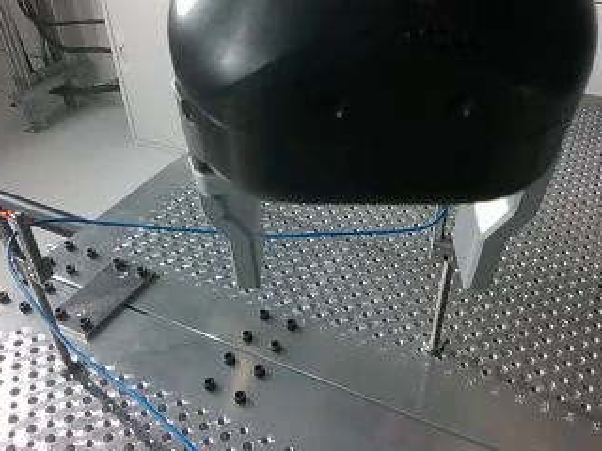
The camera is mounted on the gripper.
Let me know the depth of the spot at pixel 362,380. [centimetres] Roughly is fine. -> 48
Tell me the distance from the camera to the spot at pixel 341,292. [centimetres] Roughly is fine. -> 57
Tell me the distance between the spot at pixel 362,380 and the spot at pixel 47,100. [centimetres] Roughly is fine. -> 226
Where along the depth axis is the spot at pixel 113,286, counting from the camera? [centimetres] Roughly is fine. -> 58
In this image, is the spot at pixel 8,153 over 110 cm away from the camera? Reply YES or NO. -> YES
Distance of the spot at pixel 599,111 from the lens? [centimetres] Roughly is fine. -> 89
